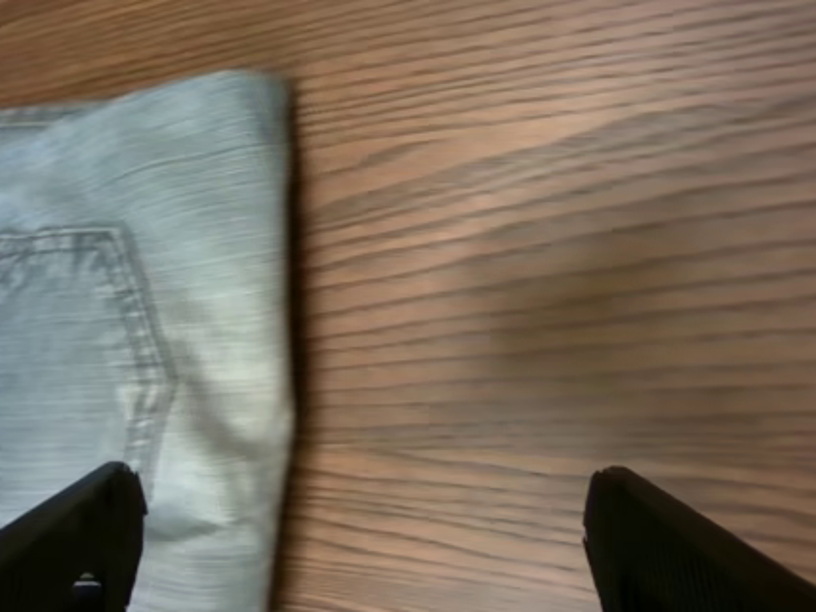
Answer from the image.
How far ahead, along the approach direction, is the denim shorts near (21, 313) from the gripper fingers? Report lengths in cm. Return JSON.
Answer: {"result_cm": 14.7}
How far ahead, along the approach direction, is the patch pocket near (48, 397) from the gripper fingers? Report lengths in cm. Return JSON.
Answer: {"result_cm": 12.5}
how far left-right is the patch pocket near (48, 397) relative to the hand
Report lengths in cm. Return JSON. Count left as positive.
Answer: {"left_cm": 12.3}
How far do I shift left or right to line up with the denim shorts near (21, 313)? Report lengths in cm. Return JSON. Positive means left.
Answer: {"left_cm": 13.9}
